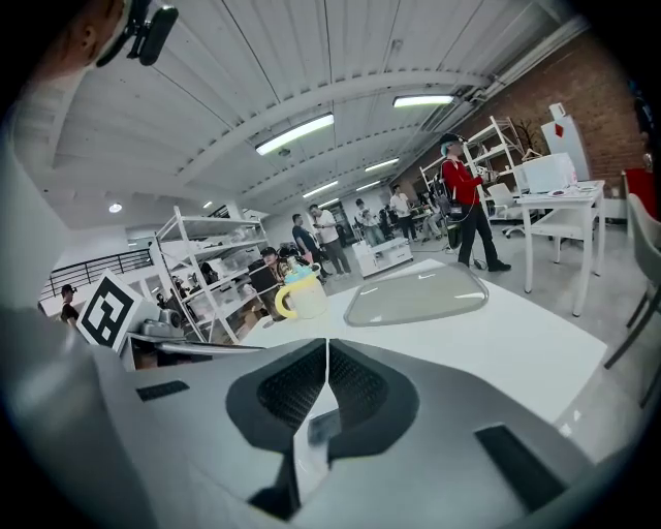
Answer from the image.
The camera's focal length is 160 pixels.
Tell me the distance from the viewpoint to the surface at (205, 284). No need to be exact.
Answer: 57 in
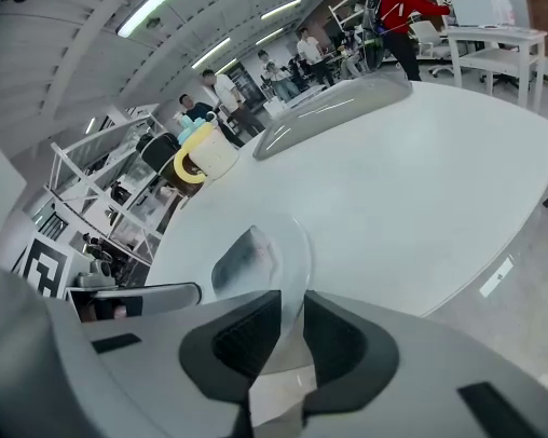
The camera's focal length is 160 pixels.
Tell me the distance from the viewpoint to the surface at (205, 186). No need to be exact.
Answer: 21 in
